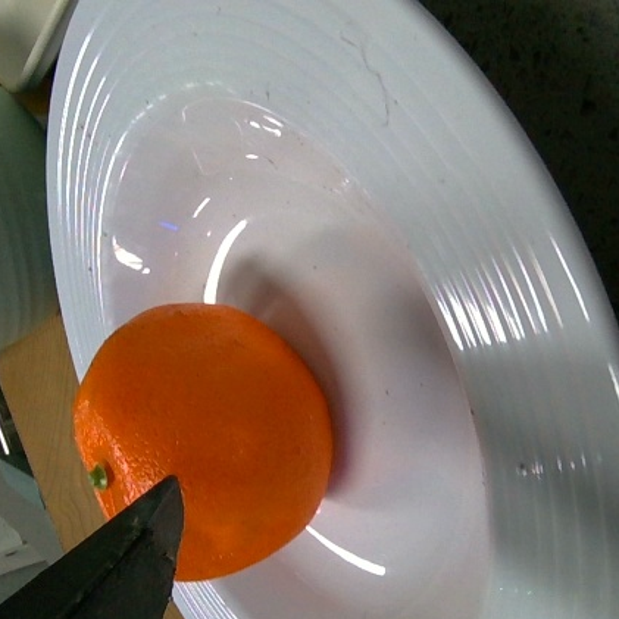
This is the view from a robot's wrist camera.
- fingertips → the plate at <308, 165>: 7.5 cm.
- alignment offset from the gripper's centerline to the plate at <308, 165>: 2.0 cm to the left, 4.2 cm up.
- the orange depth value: 13.8 cm.
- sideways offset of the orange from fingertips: 4.7 cm to the left.
